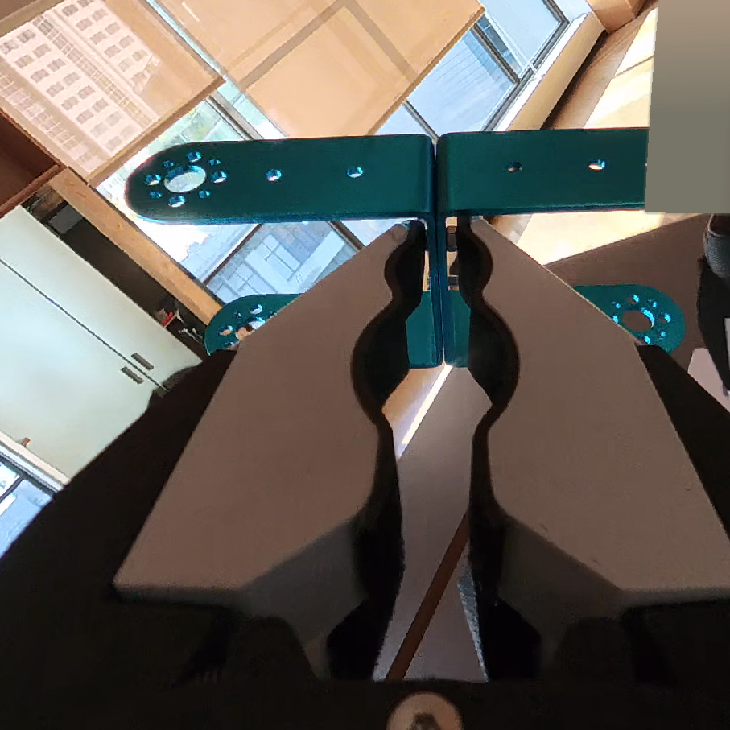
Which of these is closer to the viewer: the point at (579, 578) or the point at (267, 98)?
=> point at (579, 578)
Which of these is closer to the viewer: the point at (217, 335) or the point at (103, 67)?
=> point at (217, 335)
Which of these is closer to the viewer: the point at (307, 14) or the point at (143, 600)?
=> point at (143, 600)
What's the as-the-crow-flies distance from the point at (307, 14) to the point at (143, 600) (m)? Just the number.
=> 4.64
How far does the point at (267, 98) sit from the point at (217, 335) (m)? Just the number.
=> 4.09
